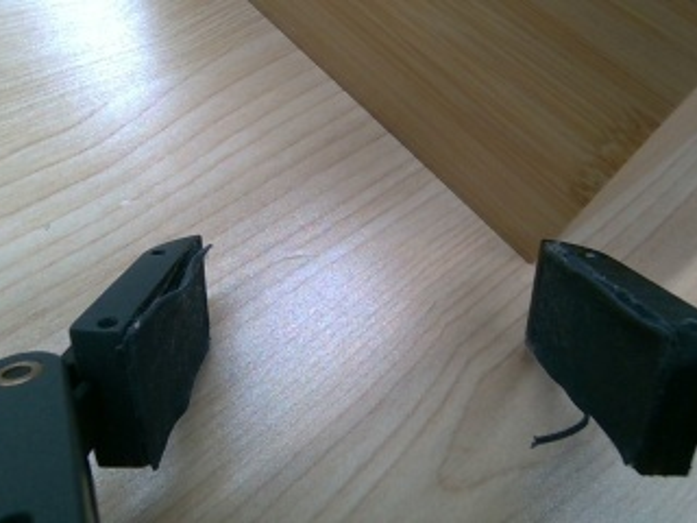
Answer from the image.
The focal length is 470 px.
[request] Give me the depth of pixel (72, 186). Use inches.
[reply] Approx. 4.6 inches.
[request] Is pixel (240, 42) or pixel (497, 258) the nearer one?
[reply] Pixel (497, 258).
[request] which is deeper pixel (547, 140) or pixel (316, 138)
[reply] Pixel (316, 138).
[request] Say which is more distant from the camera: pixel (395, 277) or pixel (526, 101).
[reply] Pixel (395, 277).
